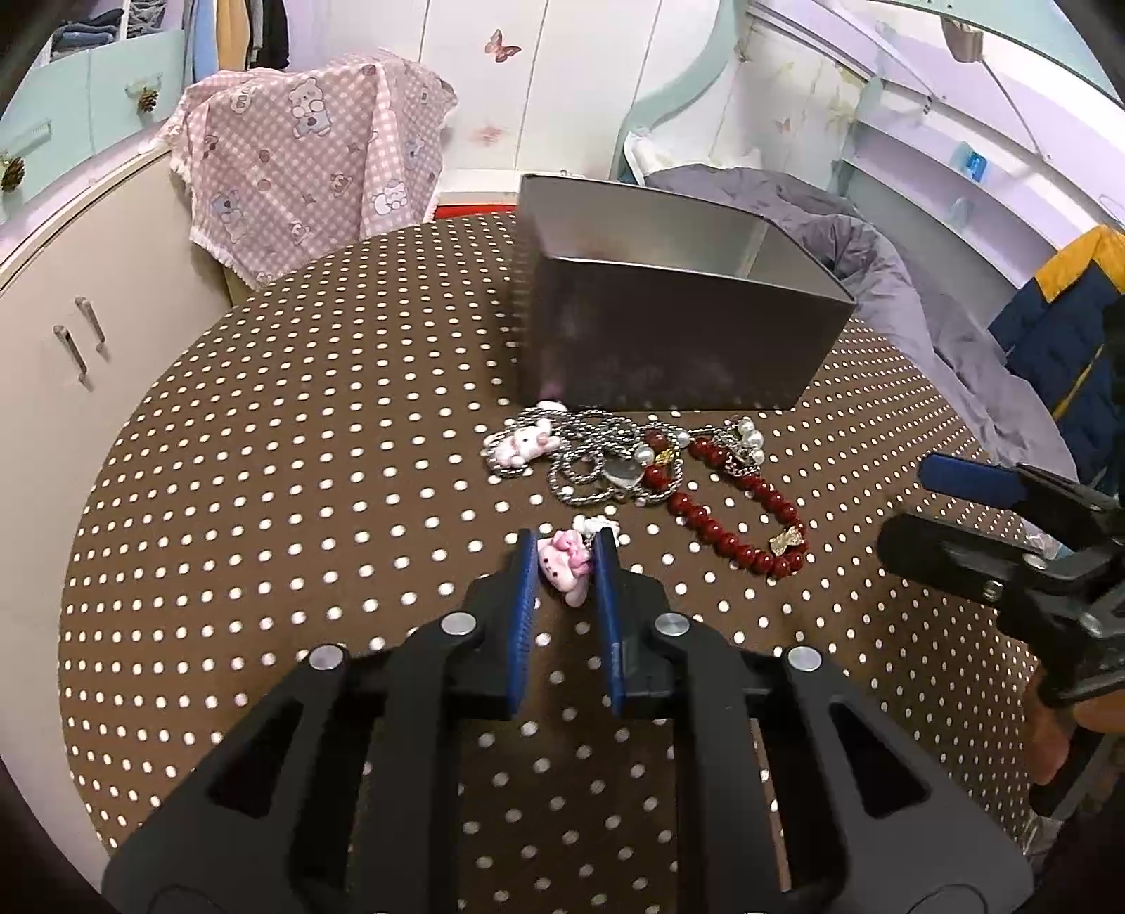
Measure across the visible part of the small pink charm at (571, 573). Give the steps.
Physical size ≈ 2.1 cm
Edges: (553, 536), (585, 599)
Size in pixels = √((585 − 553)² + (599 − 536)²) = 71 px
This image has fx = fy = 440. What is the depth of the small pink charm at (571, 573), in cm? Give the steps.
Depth = focal length × physical size ÷ size in pixels = 440 × 2.1 ÷ 71 = 13.0 cm
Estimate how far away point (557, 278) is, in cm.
12.8
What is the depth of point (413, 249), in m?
0.25
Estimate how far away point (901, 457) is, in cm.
19.5
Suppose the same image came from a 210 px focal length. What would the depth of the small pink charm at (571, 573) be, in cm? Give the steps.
Depth = focal length × physical size ÷ size in pixels = 210 × 2.1 ÷ 71 = 6.2 cm
